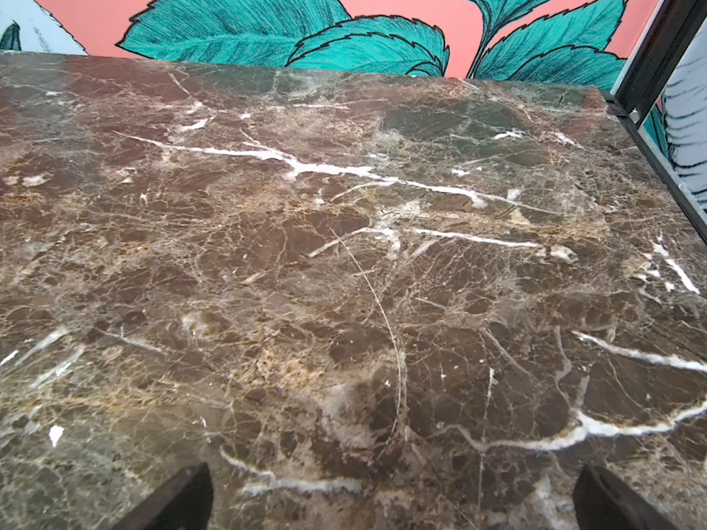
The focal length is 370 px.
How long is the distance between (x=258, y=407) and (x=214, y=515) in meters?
0.04

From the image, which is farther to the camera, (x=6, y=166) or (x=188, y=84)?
(x=188, y=84)

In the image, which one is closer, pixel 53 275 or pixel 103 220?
pixel 53 275

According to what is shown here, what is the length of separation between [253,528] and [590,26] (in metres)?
0.48

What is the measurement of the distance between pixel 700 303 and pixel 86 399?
32.8cm

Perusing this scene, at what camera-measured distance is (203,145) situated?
0.29 m

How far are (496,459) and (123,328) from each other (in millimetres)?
189

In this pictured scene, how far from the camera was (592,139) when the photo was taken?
0.993 ft

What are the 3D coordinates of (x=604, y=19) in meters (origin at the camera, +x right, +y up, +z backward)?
(0.252, 0.230, -0.354)

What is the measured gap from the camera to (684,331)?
0.19 meters

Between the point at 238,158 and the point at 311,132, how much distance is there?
0.06m

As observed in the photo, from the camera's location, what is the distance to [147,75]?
35.7cm

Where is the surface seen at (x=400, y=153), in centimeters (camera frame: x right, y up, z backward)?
(3.8, 8.1, -29.0)

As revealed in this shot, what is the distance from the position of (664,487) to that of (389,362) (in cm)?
13.0

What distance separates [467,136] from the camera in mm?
304

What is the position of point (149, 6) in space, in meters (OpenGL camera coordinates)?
(-0.194, 0.233, -0.387)

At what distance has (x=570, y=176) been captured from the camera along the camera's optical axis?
0.27 meters

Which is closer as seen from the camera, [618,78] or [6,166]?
[6,166]

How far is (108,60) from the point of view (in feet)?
1.22

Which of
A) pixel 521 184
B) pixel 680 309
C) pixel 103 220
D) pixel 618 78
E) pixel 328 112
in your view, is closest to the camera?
pixel 680 309

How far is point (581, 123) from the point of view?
316 mm

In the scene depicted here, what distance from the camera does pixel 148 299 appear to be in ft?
0.69

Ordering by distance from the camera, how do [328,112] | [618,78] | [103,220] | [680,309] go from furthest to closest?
[618,78] → [328,112] → [103,220] → [680,309]
